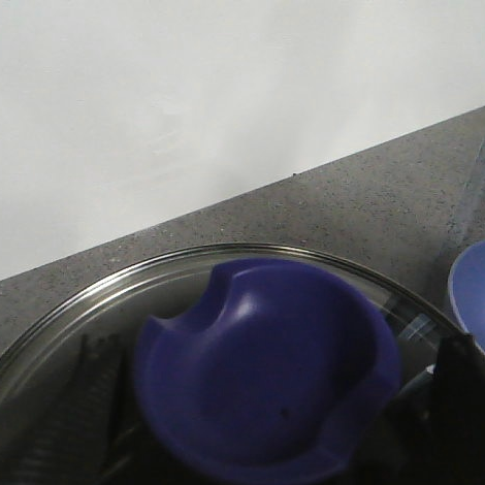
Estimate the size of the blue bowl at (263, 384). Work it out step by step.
True size ≈ 5.1 cm
Opposite edges: (180, 316), (360, 436)
Size in pixels = √((360 − 180)² + (436 − 316)²) = 216 px
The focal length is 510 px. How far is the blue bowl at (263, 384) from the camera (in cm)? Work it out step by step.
Distance = focal length × true size / size in pixels = 510 × 5.1 / 216 = 12.0 cm
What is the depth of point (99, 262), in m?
0.400
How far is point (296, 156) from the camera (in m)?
0.510
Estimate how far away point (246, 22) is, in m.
0.382
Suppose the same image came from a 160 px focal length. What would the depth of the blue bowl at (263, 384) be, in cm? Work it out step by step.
Distance = focal length × true size / size in pixels = 160 × 5.1 / 216 = 3.8 cm
